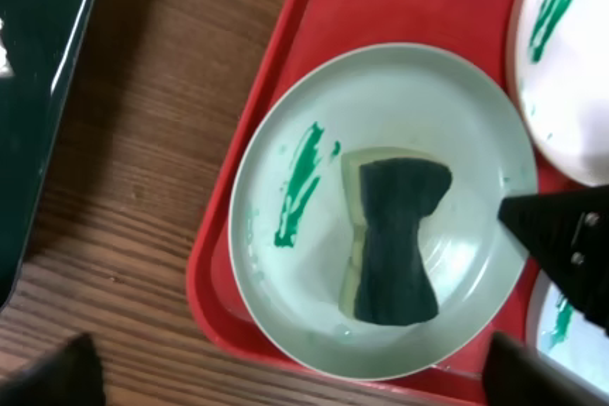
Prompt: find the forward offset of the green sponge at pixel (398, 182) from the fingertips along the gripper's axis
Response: 143 millimeters

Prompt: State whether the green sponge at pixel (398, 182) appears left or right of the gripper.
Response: right

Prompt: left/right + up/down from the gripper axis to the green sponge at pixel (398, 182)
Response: right: 54 millimeters, then down: 25 millimeters

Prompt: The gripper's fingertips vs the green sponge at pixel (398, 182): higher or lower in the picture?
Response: lower

